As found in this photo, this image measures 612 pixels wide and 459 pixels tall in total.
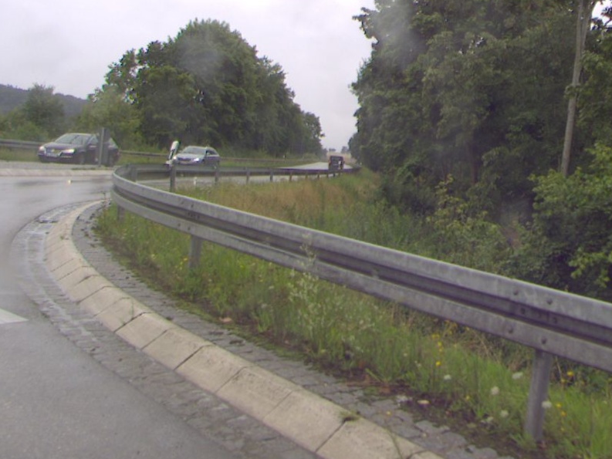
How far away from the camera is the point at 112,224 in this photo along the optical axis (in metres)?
10.7

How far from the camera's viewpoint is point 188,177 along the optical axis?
1999 cm

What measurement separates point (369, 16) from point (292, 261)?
3847cm

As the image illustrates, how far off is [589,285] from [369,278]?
6679mm

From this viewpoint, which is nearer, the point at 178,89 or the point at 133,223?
the point at 133,223

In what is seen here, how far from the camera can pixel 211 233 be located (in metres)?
6.68

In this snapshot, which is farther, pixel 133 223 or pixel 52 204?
pixel 52 204

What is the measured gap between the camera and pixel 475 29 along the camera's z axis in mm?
30778

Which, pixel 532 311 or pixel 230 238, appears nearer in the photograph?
pixel 230 238

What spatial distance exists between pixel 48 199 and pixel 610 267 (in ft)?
37.3

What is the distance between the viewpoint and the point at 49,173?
24594 mm

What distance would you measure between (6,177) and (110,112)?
37303 mm

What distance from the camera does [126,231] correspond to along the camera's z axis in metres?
9.82

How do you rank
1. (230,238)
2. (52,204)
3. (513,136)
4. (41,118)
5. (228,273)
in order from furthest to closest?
1. (41,118)
2. (513,136)
3. (52,204)
4. (228,273)
5. (230,238)

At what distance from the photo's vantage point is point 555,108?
24.1m

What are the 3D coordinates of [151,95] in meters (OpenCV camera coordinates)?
(-15.12, -13.04, 78.59)

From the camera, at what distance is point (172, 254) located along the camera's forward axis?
8.13 metres

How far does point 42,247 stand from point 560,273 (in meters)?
6.81

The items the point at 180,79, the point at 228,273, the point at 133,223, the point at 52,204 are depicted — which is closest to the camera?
the point at 228,273

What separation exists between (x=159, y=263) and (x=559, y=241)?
234 inches

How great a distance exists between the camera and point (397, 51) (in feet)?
109

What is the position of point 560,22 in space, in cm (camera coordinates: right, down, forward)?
(798, -625, 2273)

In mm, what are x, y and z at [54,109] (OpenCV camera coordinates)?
(-15995, -7617, 51914)
